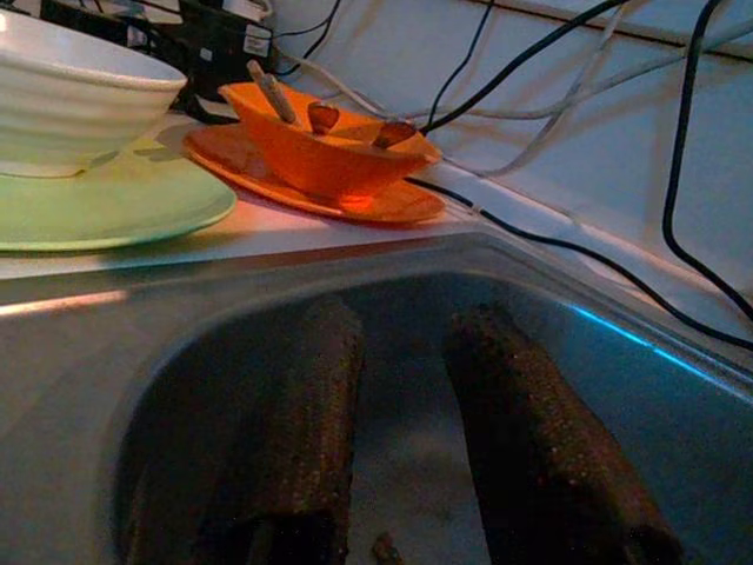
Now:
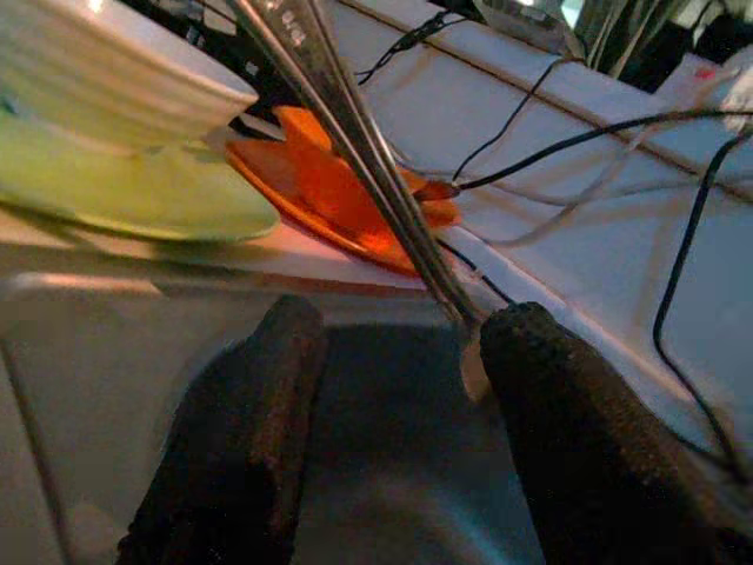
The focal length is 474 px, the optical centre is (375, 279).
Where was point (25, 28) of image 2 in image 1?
out of view
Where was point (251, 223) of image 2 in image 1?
[205, 212]
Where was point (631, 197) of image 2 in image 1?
[617, 89]
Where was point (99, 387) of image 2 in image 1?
[41, 411]
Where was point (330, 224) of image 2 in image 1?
[303, 194]
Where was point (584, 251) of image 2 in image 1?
[579, 159]
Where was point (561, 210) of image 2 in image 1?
[547, 121]
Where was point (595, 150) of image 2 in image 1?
[571, 48]
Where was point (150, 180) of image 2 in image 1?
[97, 193]
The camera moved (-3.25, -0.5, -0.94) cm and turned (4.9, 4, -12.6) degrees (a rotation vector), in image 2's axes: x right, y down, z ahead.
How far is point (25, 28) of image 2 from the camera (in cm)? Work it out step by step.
In image 1: out of view, so can't triangulate
Depth ≈ 18.4 cm
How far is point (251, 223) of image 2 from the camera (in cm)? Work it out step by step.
In image 1: (205, 212)
Lens distortion: small
With the camera's turn undone = (205, 212) rotated by (-4.9, -4, 12.6) degrees = (184, 212)
Disparity in x = 184 - 251 = -67 px
Pixels from centre = 184 - 375 = -191 px
Depth = (focal length · move right - pixels from centre · move ahead) / disparity = (474 · (-3.25) - (-191) · (-0.94)) / (-67) = (-1540.5 - 179.54) / (-67) = -1720.04 / (-67) = 25.7 cm
